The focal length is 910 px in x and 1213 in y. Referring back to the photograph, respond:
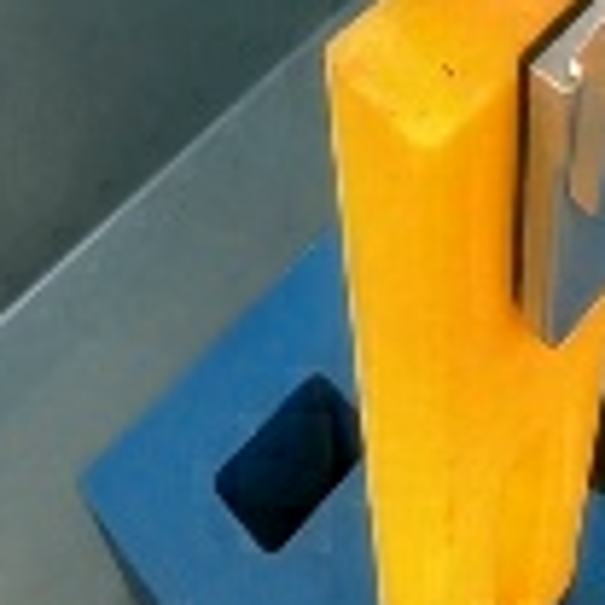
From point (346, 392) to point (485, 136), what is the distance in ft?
0.54

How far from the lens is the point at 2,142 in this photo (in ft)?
1.21

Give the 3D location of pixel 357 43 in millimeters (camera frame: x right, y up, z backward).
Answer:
(8, 26, -123)

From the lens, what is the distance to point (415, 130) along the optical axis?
0.11 m

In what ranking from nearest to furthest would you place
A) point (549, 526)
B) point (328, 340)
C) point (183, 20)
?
point (549, 526) → point (328, 340) → point (183, 20)

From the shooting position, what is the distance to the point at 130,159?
0.40 meters

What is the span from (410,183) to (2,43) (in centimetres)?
27.7

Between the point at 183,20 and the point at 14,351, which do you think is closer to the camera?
the point at 14,351

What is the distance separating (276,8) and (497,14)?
31.9 cm

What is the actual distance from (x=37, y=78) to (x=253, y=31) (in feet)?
0.32

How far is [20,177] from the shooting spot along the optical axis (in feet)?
1.24

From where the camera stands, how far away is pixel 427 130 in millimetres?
114

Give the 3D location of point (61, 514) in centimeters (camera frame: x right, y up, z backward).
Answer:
(-8.3, -5.7, -33.2)

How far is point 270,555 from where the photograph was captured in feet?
0.83

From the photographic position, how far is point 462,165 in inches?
4.64

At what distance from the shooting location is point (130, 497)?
270 mm

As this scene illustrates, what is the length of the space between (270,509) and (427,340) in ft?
0.55

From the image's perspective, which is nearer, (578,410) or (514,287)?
(514,287)

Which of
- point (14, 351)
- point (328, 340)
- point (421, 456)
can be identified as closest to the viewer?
point (421, 456)

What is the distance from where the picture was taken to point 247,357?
0.29 meters

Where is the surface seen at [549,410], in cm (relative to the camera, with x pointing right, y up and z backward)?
(4.7, -1.5, -16.9)
